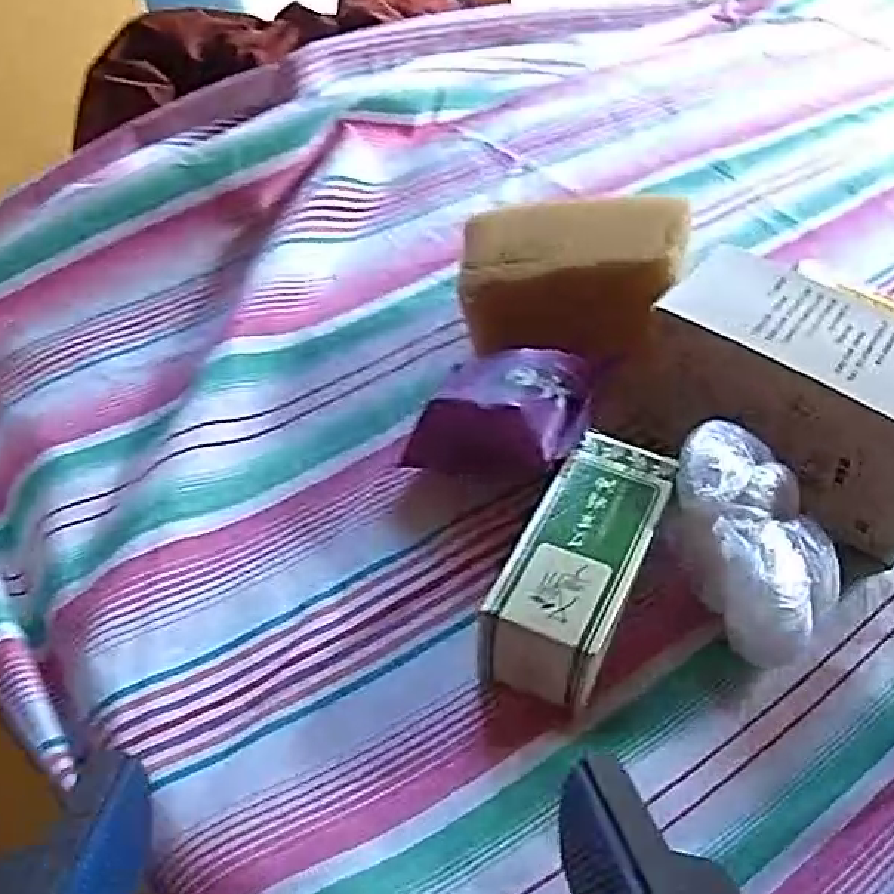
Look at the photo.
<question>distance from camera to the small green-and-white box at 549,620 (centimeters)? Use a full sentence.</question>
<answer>The small green-and-white box at 549,620 appears at a camera distance of 21.0 centimeters.</answer>
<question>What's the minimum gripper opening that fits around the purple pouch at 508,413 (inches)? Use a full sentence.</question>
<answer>In reality, the purple pouch at 508,413 is 1.9 inches wide.</answer>
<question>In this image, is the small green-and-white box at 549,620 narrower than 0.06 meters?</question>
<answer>yes</answer>
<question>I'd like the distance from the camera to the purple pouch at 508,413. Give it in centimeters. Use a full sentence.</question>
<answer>Relative to the camera, the purple pouch at 508,413 sits at a depth of 25.3 centimeters.</answer>
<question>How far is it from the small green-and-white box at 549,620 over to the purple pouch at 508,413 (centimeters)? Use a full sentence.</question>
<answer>The distance separating the small green-and-white box at 549,620 and the purple pouch at 508,413 is roughly 7.0 centimeters.</answer>
